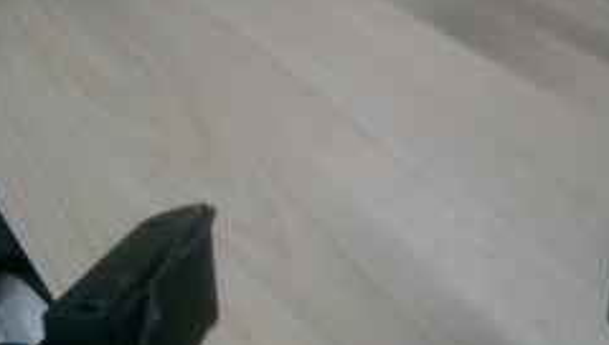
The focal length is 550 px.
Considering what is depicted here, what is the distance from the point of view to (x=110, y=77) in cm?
23.3

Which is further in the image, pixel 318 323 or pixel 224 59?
pixel 224 59

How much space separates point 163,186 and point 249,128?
36mm

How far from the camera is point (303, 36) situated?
0.711ft

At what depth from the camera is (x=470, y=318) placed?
14.1cm

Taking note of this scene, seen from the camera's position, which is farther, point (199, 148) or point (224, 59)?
point (224, 59)

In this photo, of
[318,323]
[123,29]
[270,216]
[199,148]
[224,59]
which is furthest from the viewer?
[123,29]

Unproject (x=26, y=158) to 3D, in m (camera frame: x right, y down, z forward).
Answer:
(-0.104, -0.005, 0.220)

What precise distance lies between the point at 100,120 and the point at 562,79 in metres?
0.169

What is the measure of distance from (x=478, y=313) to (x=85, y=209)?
0.136 meters

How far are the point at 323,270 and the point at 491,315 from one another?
1.93 inches

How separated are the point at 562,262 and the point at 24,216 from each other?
17.9 cm

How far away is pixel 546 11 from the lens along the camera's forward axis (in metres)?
0.191

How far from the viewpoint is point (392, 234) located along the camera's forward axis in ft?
0.528

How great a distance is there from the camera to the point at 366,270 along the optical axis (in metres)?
0.157

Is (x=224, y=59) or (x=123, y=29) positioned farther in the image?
(x=123, y=29)

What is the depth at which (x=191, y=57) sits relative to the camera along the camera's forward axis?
0.744 feet

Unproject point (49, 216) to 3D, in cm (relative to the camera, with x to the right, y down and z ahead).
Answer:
(-8.8, 1.6, 20.1)

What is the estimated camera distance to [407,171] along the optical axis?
0.563ft

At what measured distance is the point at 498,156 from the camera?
0.543 feet

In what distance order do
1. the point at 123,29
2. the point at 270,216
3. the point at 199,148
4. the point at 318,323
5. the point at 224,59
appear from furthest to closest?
the point at 123,29, the point at 224,59, the point at 199,148, the point at 270,216, the point at 318,323

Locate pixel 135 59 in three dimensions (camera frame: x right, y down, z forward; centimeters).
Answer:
(-6.8, -4.6, 23.5)

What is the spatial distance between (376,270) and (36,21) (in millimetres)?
203
